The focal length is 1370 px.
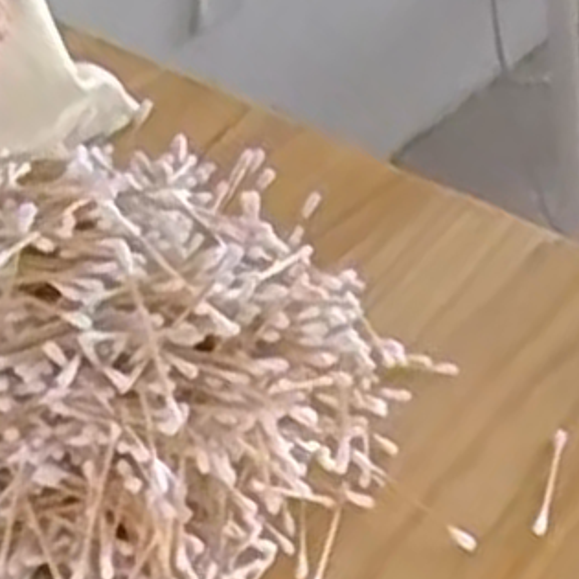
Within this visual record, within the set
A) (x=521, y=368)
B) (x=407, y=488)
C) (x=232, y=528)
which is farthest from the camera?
(x=521, y=368)

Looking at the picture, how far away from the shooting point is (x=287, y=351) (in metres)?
0.58

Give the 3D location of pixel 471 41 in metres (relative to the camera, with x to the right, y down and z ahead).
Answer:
(0.210, -0.286, 1.578)

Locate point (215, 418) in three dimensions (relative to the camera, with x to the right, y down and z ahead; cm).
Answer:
(-3.0, 5.1, 55.7)

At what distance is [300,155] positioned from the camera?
869 mm

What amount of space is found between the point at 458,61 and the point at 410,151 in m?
0.18

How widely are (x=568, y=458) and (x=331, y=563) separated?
14.3 cm

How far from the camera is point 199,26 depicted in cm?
126.7

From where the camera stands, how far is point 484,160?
5.637 ft

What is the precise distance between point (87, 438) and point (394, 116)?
4.002 feet

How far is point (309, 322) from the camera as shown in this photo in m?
0.58

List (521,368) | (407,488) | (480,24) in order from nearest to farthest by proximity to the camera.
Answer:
1. (407,488)
2. (521,368)
3. (480,24)

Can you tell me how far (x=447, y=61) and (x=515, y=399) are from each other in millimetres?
951

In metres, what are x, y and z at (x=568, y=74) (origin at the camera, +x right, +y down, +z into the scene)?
(0.319, -0.245, 1.567)

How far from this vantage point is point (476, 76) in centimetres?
162.9

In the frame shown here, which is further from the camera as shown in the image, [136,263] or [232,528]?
[232,528]

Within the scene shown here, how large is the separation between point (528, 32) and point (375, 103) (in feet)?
0.78

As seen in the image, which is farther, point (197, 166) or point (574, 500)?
point (574, 500)

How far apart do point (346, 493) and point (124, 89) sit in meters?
0.34

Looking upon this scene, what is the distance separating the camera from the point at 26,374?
20.05 inches

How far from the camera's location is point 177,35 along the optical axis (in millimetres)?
1253

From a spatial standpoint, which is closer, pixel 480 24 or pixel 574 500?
pixel 574 500

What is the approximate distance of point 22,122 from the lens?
80.4 centimetres
